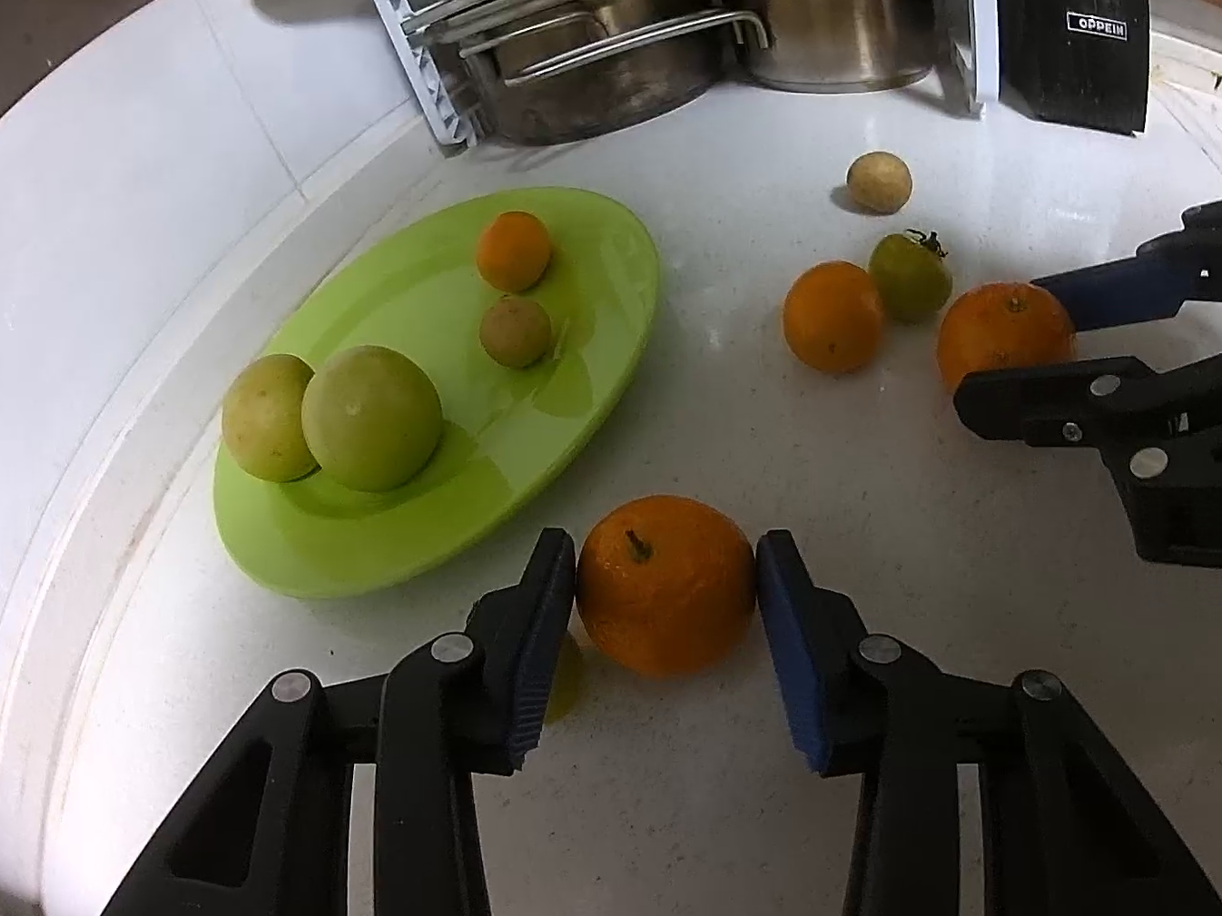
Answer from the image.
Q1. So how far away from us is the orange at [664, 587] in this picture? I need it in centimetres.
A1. ~10.3 centimetres

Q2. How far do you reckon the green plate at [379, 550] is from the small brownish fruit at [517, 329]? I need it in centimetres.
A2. ~8.8 centimetres

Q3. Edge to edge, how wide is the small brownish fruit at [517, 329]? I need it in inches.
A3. ~1.0 inches

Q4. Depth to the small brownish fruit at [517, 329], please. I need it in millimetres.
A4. ~189 millimetres

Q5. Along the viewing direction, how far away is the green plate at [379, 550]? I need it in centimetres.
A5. ~14.9 centimetres

